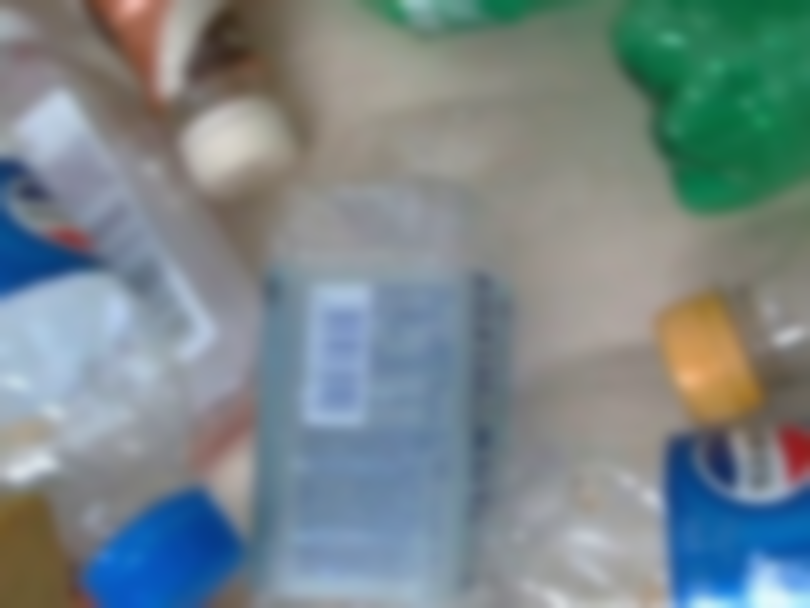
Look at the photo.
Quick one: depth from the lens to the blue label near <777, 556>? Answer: 19.0 centimeters
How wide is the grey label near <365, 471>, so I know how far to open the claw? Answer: 5.9 centimeters
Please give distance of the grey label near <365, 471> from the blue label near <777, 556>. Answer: 9.1 centimeters
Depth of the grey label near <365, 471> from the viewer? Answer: 21.5 centimeters
